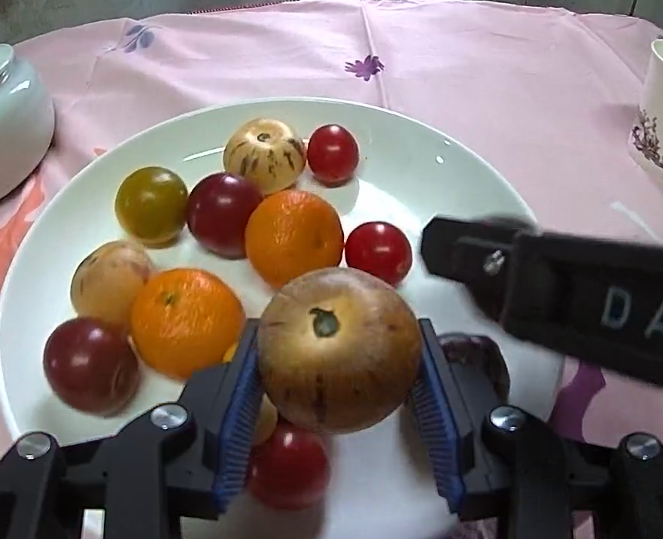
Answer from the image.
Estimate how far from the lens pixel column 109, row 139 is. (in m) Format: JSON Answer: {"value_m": 0.288}
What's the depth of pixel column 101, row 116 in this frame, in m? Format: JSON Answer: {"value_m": 0.304}
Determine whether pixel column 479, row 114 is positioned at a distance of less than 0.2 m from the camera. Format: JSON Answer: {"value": false}
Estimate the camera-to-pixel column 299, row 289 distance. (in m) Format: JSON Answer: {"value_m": 0.110}
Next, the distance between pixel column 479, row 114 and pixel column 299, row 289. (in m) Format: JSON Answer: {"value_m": 0.250}
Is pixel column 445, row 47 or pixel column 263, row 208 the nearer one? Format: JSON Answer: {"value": "pixel column 263, row 208"}
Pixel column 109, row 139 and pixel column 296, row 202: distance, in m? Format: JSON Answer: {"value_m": 0.180}
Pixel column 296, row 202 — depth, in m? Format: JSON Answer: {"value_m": 0.193}
